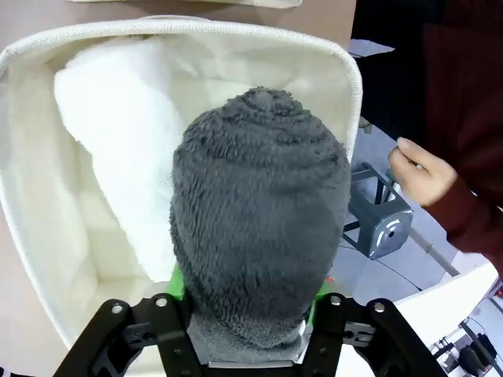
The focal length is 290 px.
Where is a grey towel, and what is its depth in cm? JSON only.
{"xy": [262, 176], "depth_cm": 9.3}
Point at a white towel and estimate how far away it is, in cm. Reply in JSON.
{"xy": [118, 109], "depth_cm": 15.1}
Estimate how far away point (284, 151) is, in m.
0.096
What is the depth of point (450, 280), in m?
0.720
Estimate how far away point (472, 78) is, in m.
0.257
